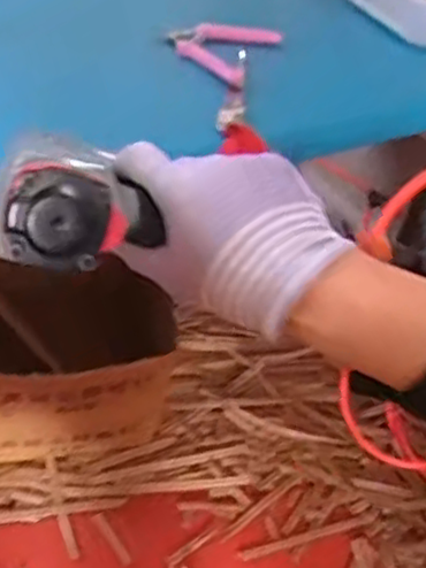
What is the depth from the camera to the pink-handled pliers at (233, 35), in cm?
91.6
